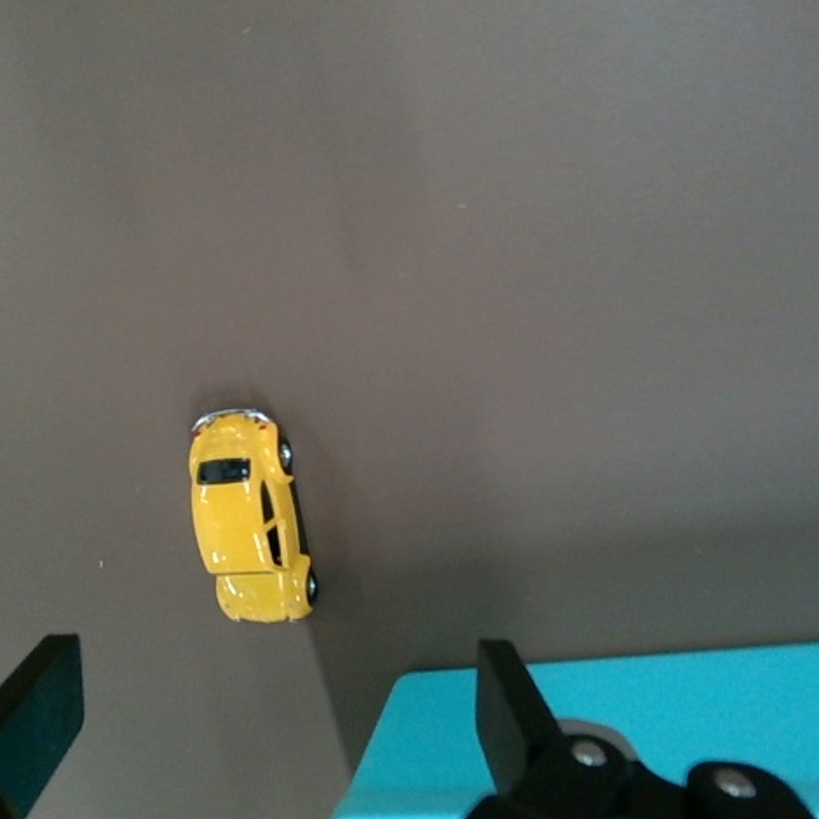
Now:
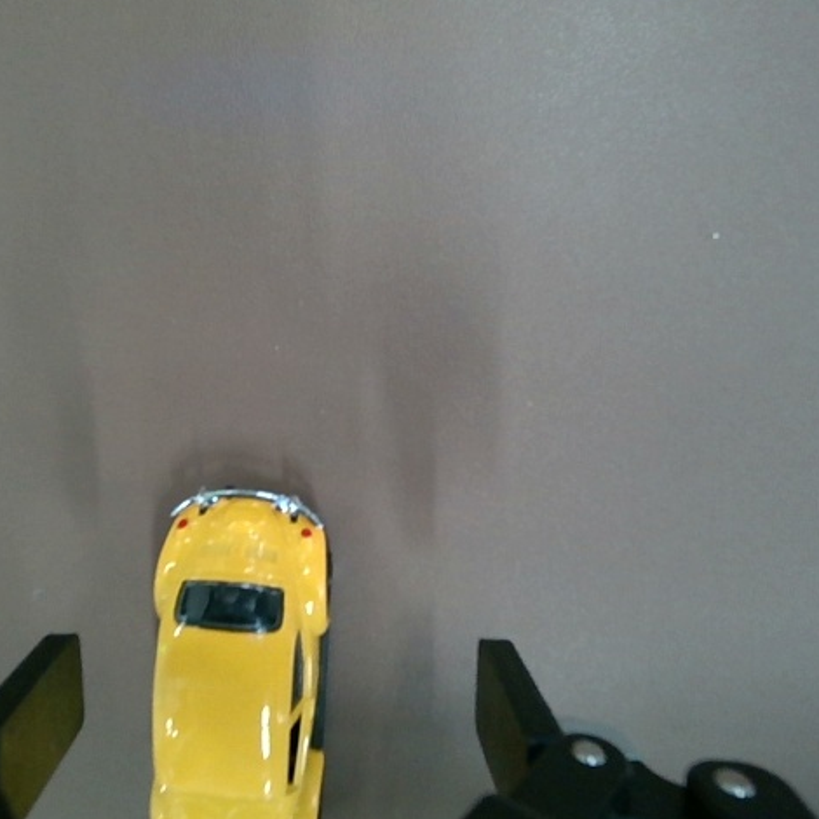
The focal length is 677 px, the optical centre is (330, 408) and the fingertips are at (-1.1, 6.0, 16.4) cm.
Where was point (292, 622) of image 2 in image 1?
[258, 475]
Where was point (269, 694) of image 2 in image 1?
[251, 514]
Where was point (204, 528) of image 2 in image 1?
[209, 434]
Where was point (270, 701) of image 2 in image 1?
[253, 518]
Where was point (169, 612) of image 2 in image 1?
[195, 480]
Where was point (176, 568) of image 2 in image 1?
[197, 457]
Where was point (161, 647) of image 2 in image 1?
[195, 499]
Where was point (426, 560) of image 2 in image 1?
[341, 434]
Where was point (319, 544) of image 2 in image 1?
[271, 432]
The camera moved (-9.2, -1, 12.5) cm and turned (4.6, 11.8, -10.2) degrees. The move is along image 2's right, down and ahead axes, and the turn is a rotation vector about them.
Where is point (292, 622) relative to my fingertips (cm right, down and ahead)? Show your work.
Same point in image 1: (258, 475)
Lens distortion: small
With the camera's turn undone = (258, 475) rotated by (-4.6, -11.8, 10.2) degrees = (94, 507)
Parallax in x = 94 − 292 = -198 px
Pixels from centre = 94 − 330 = -236 px
Depth = (focal length × move right − pixels from centre × move ahead) / parallax = (677 × (-9.2) − (-236) × 12.5) / (-198) = (-6228.4 − (-2950)) / (-198) = -3278.4 / (-198) = 16.6 cm
Right of the camera = (x − centre x) × depth / focal length = (292 − 330) × 16.6 / 677 = -0.9 cm
Down from the camera = (y − centre y) × depth / focal length = (622 − 408) × 16.6 / 677 = 5.2 cm
Offset = (right, down, depth) − fingertips = (-0.9, 5.2, 16.6) − (-1.1, 6.0, 16.4) = (0.2, -0.8, 0.2) cm
If I closed now, would that point be between the fingertips? yes
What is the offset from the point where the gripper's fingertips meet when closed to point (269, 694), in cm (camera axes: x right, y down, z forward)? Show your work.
Same point in image 1: (251, 514)
Lens distortion: small
With the camera's turn undone = (251, 514) rotated by (-4.6, -11.8, 10.2) degrees = (78, 547)
Parallax in x = 78 − 269 = -191 px
Pixels from centre = 78 − 330 = -252 px
Depth = (focal length × move right − pixels from centre × move ahead) / parallax = (677 × (-9.2) − (-252) × 12.5) / (-191) = (-6228.4 − (-3150)) / (-191) = -3078.4 / (-191) = 16.1 cm
Right of the camera = (x − centre x) × depth / focal length = (269 − 330) × 16.1 / 677 = -1.5 cm
Down from the camera = (y − centre y) × depth / focal length = (694 − 408) × 16.1 / 677 = 6.8 cm
Offset = (right, down, depth) − fingertips = (-1.5, 6.8, 16.1) − (-1.1, 6.0, 16.4) = (-0.4, 0.8, -0.3) cm
If I closed now, would that point be between the fingertips? yes
